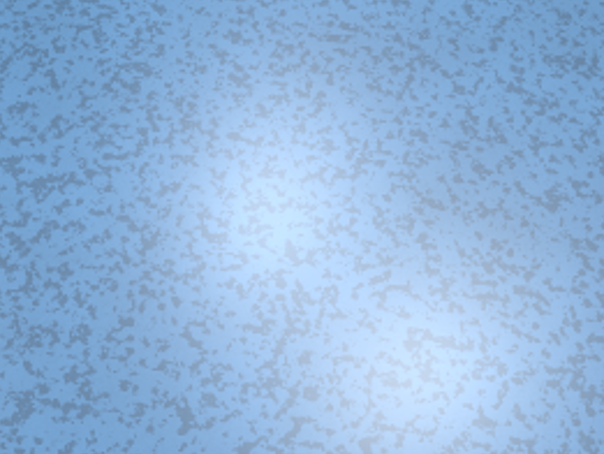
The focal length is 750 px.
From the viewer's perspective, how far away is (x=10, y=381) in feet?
0.499

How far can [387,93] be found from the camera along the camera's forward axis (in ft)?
0.709

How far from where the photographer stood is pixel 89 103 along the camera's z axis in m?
0.200

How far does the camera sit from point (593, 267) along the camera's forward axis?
7.58 inches

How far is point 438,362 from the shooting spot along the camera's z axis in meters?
0.171
